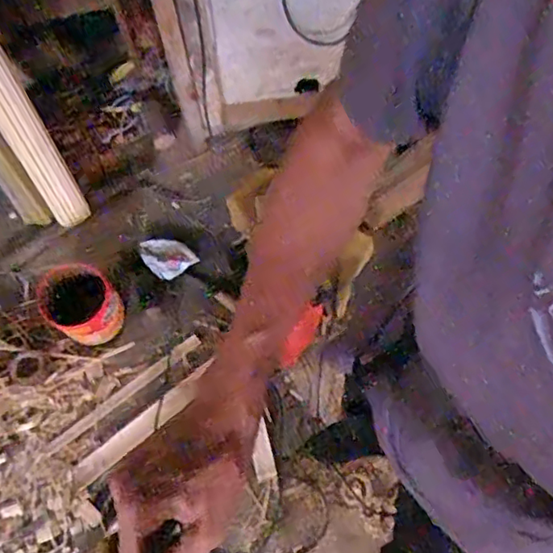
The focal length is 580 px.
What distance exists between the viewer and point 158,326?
1314 millimetres

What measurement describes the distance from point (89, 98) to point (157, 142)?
0.183m

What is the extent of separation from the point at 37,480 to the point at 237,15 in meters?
0.998

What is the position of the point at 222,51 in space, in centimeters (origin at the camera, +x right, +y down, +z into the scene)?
(-10.4, -42.9, 110.9)

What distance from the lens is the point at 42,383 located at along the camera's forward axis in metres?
1.241

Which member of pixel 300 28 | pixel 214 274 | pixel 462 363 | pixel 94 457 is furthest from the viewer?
pixel 214 274

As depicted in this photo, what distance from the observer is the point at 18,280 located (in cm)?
133.5

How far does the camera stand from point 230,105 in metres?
1.274

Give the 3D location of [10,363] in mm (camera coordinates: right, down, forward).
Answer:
(-567, 186, 1237)

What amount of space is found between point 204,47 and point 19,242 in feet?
2.168

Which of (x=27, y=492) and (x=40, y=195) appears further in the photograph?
(x=40, y=195)

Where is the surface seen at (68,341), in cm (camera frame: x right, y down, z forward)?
(-46.1, 14.4, 128.6)

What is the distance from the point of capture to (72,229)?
1386 millimetres

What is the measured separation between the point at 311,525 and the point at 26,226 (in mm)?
1220

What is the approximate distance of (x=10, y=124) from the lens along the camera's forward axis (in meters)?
1.265

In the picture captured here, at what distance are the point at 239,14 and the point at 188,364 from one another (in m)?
0.729

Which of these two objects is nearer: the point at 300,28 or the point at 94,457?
the point at 300,28

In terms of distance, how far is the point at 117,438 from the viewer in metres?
1.247

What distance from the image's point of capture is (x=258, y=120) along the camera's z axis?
1.365 m

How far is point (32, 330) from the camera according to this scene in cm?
128.6

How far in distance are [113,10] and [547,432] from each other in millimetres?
1218

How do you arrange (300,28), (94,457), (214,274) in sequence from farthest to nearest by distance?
(214,274) > (94,457) > (300,28)

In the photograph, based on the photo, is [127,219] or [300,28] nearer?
[300,28]
